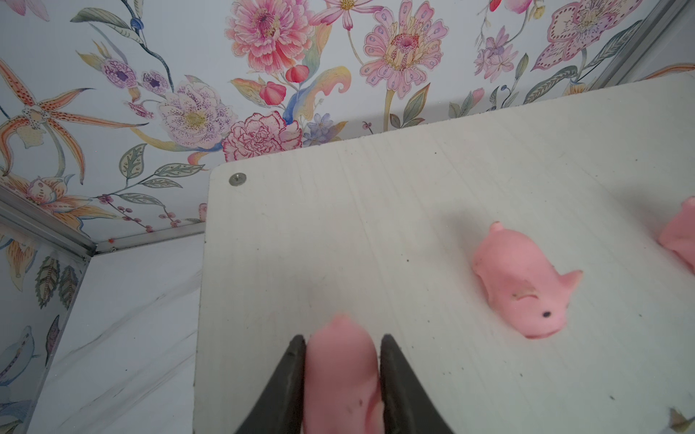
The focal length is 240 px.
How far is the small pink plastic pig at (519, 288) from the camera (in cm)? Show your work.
Real size ≈ 3.4 cm
Opposite edges: (502, 316), (542, 253)
Size in pixels = √((542 - 502)² + (316 - 253)²) = 75 px
Distance from the camera = focal length · real size / size in pixels = 240 · 3.4 / 75 = 10.9 cm
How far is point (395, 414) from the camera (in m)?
0.07
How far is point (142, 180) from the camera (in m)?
0.48
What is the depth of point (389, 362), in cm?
7.8
